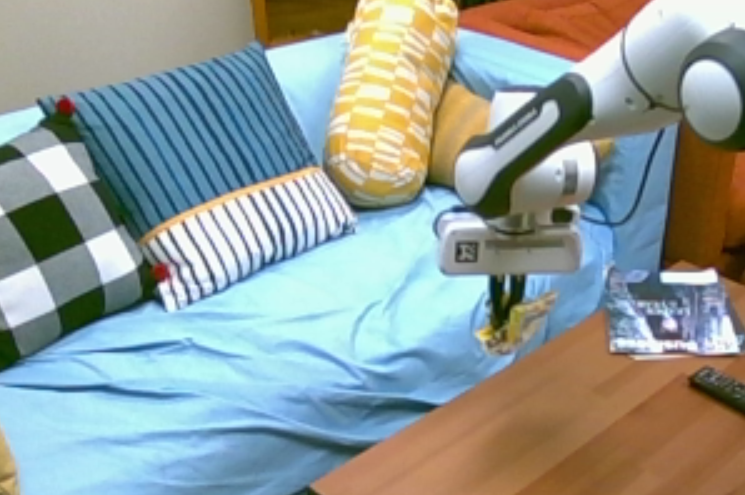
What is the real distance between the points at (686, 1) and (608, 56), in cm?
11.8
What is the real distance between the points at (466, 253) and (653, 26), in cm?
47.5
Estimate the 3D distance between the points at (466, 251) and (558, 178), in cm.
20.5
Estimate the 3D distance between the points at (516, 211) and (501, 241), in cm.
16.7
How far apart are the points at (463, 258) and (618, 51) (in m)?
0.424
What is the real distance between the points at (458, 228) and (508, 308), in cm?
15.0
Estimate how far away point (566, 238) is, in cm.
136.1
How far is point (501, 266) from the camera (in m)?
1.364
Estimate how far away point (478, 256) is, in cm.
134.9
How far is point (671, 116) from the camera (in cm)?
101.0
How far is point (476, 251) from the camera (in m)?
1.345
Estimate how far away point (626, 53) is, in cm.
99.1
